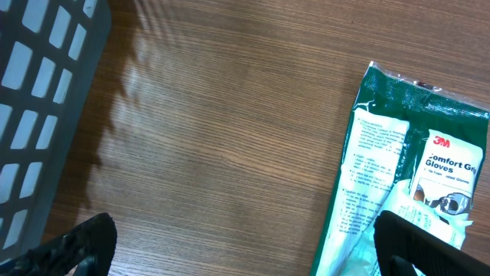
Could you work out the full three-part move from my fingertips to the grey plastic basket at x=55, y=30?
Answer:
left 0.128 meters, up 0.065 meters, forward 0.111 meters
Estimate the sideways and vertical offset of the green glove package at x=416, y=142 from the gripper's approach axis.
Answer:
right 0.160 meters, down 0.033 meters
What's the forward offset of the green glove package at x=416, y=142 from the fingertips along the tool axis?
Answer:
about 0.136 meters
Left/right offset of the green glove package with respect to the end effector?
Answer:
right 0.160 meters
